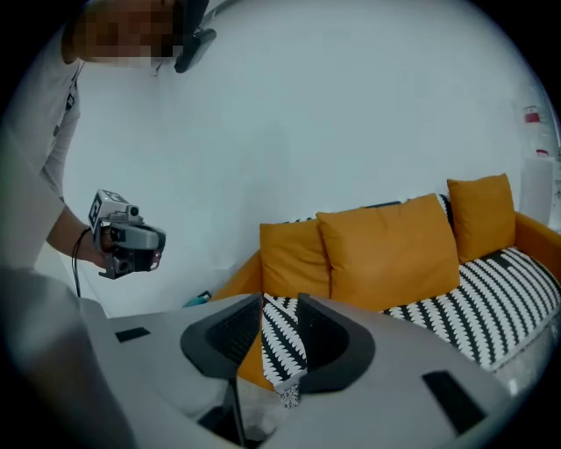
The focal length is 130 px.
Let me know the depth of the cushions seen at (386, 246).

About 35.1cm

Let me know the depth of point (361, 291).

About 33.9cm

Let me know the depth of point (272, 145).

About 67.8cm

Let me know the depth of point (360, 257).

About 36.5cm

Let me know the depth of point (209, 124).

About 73.7cm

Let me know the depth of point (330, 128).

About 55.9cm

